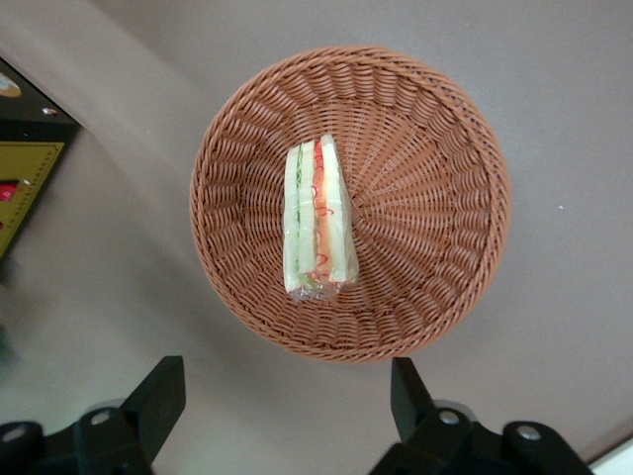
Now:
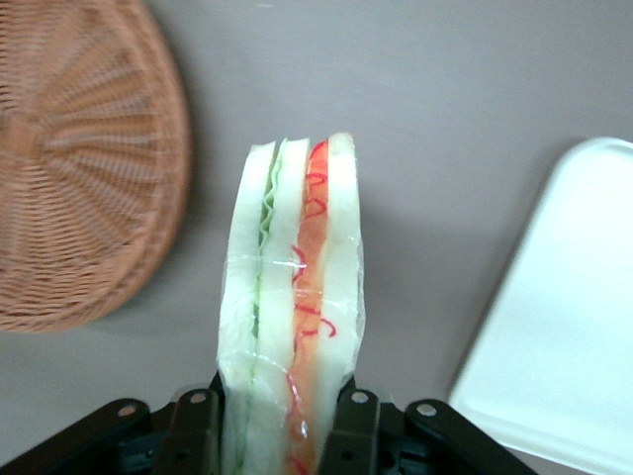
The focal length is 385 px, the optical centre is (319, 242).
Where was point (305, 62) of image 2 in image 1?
[562, 252]
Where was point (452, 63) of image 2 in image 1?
out of view
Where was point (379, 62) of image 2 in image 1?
[612, 276]
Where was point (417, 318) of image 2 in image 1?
hidden
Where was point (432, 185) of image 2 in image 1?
[600, 366]
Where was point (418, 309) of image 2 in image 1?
hidden
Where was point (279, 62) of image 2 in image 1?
[545, 244]
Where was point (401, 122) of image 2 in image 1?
[604, 318]
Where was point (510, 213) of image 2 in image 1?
out of view
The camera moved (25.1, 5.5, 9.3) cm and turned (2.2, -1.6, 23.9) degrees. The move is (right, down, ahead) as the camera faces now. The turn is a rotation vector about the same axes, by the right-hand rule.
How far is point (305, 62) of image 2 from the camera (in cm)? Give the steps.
Match in image 1: (562, 252)
Lens distortion: small
Corrected for the turn = (562, 252) rotated by (-2.2, 1.6, -23.9) degrees = (562, 164)
Shift in x = 562 - 305 = 257 px
Pixels from centre = 562 - 319 = 243 px
Depth = (focal length · move right - pixels from centre · move ahead) / shift = (385 · 25.1 - 243 · 9.3) / 257 = (9663.5 - 2259.9) / 257 = 7403.6 / 257 = 28.8 cm
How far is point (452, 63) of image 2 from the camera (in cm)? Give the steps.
Match in image 1: out of view, so can't triangulate
Depth ≈ 27.7 cm
